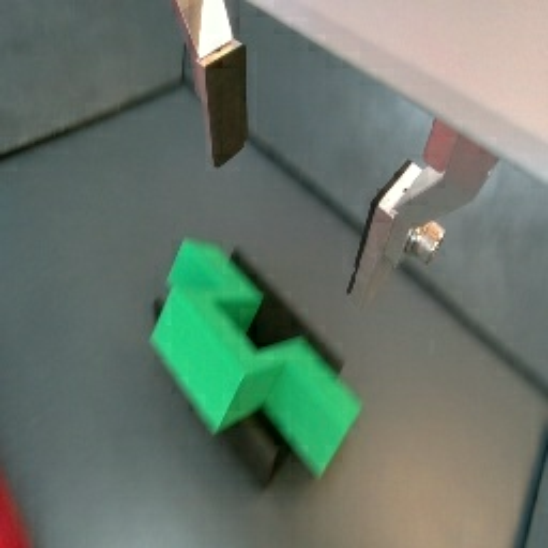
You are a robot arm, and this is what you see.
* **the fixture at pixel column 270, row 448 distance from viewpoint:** 0.20 metres
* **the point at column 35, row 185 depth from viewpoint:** 0.36 metres
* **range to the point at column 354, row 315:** 0.32 metres
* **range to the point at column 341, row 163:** 0.40 metres
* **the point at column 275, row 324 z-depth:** 0.28 metres
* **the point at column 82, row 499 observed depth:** 0.22 metres
